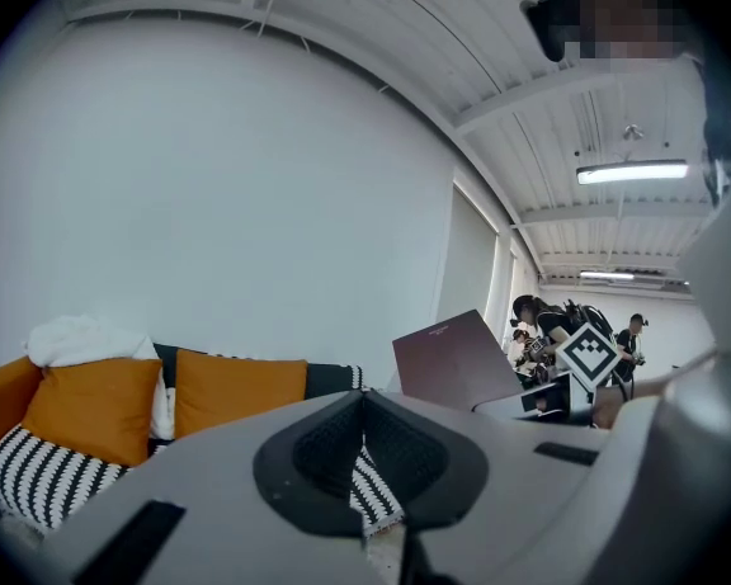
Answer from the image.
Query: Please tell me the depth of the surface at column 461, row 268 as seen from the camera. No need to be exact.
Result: The depth is 2.0 metres.
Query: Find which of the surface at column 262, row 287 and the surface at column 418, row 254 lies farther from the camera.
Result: The surface at column 418, row 254, it's more distant.
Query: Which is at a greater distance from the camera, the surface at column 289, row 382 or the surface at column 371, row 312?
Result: The more distant is the surface at column 371, row 312.
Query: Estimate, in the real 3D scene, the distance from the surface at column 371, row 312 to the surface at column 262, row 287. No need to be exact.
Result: Roughly 0.6 metres.
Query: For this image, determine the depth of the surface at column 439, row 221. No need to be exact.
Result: Maybe 1.5 metres.
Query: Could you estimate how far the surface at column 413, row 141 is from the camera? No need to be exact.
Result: 1.3 metres, roughly.
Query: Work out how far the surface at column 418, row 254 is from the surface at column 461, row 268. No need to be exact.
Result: The distance is about 0.9 metres.
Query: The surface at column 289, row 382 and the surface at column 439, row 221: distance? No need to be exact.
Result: Best guess: 1.6 metres.
